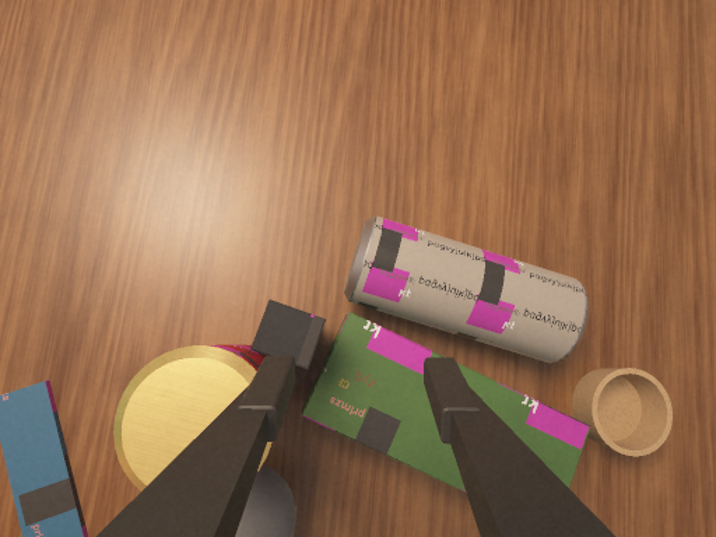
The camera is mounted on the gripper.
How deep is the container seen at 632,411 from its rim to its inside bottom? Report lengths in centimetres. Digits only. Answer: 2.1
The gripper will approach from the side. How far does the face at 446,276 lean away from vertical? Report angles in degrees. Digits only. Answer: 88
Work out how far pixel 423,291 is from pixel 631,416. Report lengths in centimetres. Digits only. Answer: 17.0
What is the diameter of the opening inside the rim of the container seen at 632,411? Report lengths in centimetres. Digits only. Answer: 4.4
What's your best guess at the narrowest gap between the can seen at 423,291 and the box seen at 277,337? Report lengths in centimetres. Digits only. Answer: 2.0
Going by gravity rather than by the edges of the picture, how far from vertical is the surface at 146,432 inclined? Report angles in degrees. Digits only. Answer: 90
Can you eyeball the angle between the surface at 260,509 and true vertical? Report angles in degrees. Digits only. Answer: 54
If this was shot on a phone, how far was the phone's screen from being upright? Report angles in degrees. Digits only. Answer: 79
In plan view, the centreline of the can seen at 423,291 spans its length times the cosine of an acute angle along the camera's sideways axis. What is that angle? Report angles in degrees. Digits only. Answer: 16
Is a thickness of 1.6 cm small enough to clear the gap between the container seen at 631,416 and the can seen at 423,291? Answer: yes
